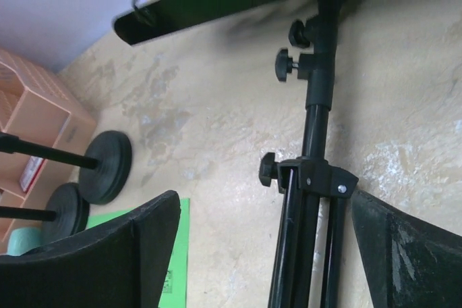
Measured along the approach axis, the fingertips are short of the tripod seen at column 311, row 180 by 4 centimeters.
